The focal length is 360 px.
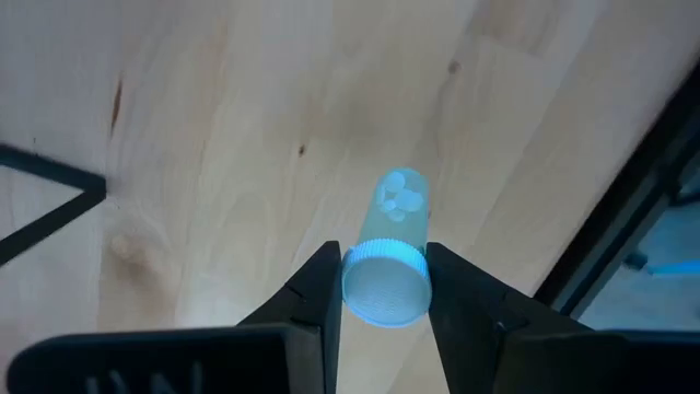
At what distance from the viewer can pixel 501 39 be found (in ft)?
0.48

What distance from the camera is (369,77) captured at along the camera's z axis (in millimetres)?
154

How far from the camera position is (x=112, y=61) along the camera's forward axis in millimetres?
155

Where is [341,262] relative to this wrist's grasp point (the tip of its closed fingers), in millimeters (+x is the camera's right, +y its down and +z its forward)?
(-13, -3, -17)

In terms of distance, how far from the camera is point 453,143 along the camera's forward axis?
0.538 ft

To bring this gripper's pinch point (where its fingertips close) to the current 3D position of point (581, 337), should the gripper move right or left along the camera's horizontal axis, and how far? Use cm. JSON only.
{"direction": "right", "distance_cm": 1.6}

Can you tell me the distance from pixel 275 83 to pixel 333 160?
43mm

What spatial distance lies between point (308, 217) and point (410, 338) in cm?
9.9

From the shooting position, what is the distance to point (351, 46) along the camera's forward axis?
0.15 metres

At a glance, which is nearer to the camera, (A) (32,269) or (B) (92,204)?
(B) (92,204)

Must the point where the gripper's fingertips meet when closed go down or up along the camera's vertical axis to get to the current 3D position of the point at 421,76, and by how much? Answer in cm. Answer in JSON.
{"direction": "up", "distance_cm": 7.3}

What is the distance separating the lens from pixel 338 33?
0.15m

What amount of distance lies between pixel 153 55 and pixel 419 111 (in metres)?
0.12

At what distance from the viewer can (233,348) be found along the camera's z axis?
0.113 ft

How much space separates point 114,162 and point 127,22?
0.219 ft

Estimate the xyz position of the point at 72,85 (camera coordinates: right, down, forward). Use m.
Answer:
(-0.129, -0.052, 0.161)

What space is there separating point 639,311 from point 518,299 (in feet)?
0.61

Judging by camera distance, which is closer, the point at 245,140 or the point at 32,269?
the point at 245,140

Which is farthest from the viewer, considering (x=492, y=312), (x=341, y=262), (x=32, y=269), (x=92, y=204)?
(x=32, y=269)

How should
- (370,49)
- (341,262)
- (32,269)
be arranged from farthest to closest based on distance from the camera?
(32,269) > (370,49) > (341,262)

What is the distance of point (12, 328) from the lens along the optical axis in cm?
22.3

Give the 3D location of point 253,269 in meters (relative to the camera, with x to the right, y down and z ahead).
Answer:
(-0.056, 0.039, 0.196)

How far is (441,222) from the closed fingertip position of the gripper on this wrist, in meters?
0.08

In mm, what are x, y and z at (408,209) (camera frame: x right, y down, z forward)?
(20, 3, 130)

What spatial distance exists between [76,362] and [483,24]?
0.530ft

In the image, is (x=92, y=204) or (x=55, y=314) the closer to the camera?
(x=92, y=204)

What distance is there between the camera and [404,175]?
5.63 inches
